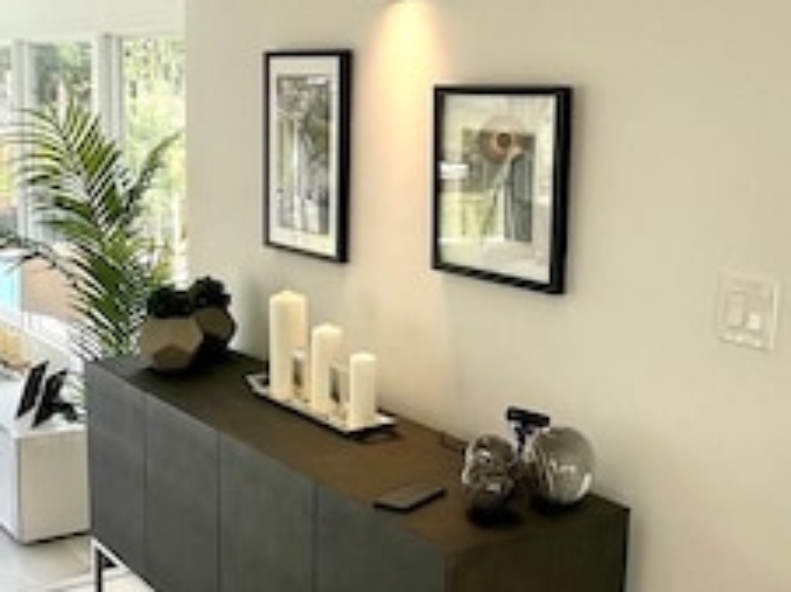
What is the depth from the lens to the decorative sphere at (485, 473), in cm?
239.6
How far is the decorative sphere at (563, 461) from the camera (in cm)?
243.9
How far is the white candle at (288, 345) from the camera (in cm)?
326.0
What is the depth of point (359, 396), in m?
2.963
